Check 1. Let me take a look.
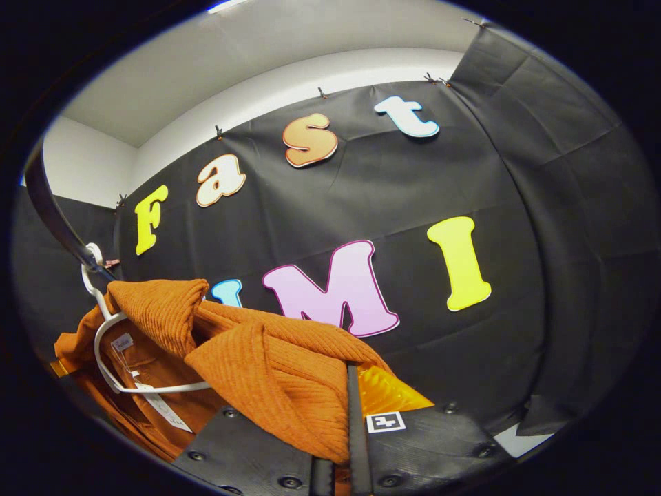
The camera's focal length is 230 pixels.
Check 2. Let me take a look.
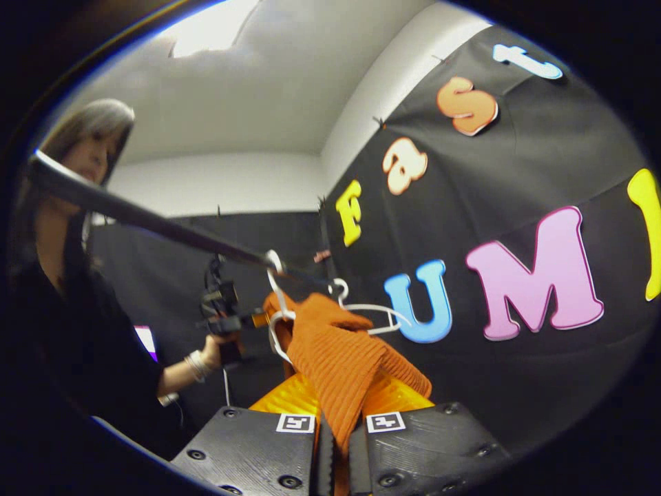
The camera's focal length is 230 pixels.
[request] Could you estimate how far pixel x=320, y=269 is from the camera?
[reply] Around 135.0 cm.
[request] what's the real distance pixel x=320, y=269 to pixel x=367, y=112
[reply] Around 155.6 cm.
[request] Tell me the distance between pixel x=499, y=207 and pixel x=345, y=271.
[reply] Around 87.5 cm.
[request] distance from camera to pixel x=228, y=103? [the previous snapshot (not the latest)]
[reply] Around 121.3 cm.
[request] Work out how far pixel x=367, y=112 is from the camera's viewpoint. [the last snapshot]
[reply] Around 155.9 cm.
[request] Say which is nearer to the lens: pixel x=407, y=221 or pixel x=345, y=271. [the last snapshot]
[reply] Pixel x=407, y=221.
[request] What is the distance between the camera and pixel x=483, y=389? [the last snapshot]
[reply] Around 39.3 cm.
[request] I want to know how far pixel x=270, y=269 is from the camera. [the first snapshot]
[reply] Around 63.8 cm.
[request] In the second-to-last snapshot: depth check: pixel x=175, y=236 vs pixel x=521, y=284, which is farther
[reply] Pixel x=175, y=236.
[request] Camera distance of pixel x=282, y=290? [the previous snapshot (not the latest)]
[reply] Around 60.9 cm.
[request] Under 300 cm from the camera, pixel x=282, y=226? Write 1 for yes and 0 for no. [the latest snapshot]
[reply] 1
